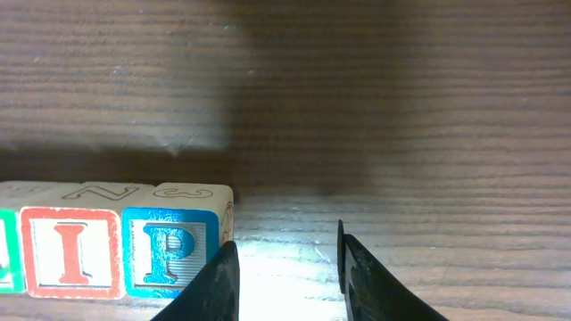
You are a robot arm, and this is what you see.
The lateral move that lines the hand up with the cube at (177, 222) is 0.032 m left.
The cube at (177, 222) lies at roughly 0.087 m from the camera.
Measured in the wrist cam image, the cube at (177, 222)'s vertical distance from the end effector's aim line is 0.018 m up.
